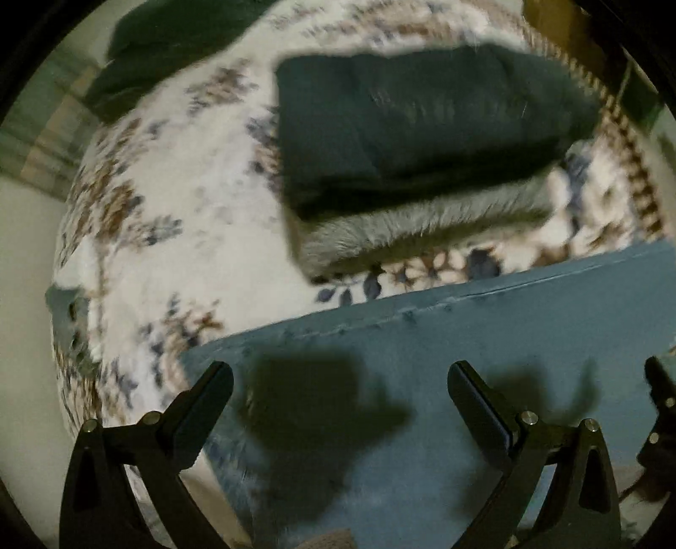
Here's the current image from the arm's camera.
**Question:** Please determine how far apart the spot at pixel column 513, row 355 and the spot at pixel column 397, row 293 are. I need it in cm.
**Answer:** 14.2cm

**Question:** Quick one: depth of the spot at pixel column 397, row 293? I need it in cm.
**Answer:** 25.2cm

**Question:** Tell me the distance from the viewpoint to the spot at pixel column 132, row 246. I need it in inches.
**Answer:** 13.2in

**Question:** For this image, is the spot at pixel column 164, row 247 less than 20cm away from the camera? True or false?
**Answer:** False

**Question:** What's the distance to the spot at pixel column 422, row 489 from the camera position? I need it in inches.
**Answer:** 8.7in

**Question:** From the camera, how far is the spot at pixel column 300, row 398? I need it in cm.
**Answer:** 25.5cm

